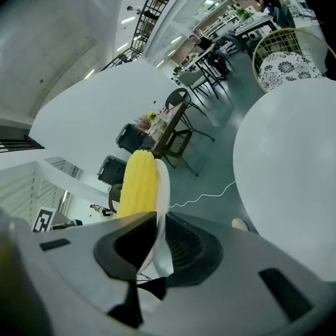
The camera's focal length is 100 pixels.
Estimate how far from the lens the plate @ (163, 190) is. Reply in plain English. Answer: The plate @ (163, 190) is at a depth of 0.4 ft.
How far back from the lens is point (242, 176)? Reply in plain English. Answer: The depth of point (242, 176) is 0.7 ft.
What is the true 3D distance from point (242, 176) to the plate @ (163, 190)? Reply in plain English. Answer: Point (242, 176) and the plate @ (163, 190) sit about 0.7 ft from each other.
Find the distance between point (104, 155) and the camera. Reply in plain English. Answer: Point (104, 155) sits 7.5 ft from the camera.
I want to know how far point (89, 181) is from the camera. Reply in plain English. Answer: The depth at point (89, 181) is 12.7 ft.
